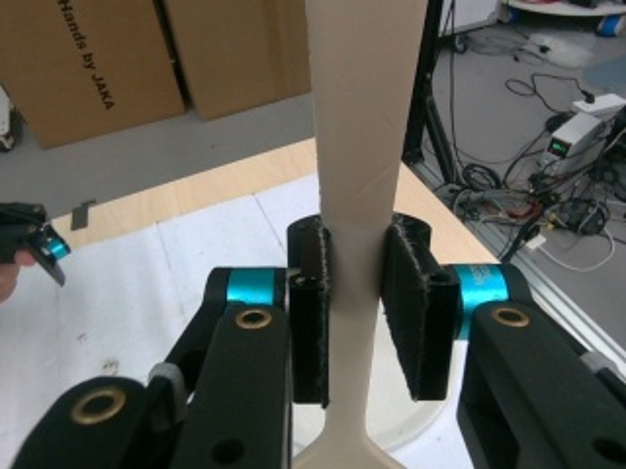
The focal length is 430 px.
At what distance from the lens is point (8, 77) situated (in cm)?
155.9

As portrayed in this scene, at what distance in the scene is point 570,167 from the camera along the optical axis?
143.9 centimetres

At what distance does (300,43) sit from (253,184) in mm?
1506

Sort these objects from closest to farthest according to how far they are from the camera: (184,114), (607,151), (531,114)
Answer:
(607,151), (531,114), (184,114)

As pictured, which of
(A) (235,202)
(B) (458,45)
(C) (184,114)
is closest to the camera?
(A) (235,202)

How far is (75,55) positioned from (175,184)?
53.37 inches

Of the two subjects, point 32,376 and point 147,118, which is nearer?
point 32,376

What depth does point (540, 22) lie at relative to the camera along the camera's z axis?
2.375 m

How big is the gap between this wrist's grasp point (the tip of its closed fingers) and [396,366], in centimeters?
29.4

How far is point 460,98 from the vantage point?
1.920 meters

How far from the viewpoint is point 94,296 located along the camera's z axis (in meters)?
0.462

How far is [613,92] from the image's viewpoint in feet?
6.095

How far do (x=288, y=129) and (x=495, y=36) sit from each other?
1344 millimetres

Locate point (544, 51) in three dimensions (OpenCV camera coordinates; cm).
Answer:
(117.8, -93.1, 215.3)

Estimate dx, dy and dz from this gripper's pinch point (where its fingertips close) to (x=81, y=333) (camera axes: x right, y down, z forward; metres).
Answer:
(-0.245, 0.095, 0.319)

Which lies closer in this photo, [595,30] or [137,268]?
[137,268]

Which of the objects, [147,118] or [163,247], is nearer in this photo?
[163,247]

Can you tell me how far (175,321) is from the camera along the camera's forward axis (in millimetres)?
434

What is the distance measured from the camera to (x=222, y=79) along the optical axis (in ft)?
5.961

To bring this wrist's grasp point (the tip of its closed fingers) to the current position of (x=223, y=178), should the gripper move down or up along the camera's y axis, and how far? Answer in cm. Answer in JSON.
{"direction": "up", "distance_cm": 8.6}

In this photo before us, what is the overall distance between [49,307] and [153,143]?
1.487 meters

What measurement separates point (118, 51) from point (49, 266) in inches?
63.86

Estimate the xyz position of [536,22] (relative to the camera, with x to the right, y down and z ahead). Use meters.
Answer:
(1.258, -1.193, 2.378)

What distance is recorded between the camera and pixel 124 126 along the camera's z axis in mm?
1864

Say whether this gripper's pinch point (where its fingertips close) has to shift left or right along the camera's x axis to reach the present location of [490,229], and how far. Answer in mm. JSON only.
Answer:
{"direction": "right", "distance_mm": 556}

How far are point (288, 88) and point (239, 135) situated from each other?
37.8 centimetres

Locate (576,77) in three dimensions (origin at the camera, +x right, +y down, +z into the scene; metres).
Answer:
(1.222, -0.732, 1.968)
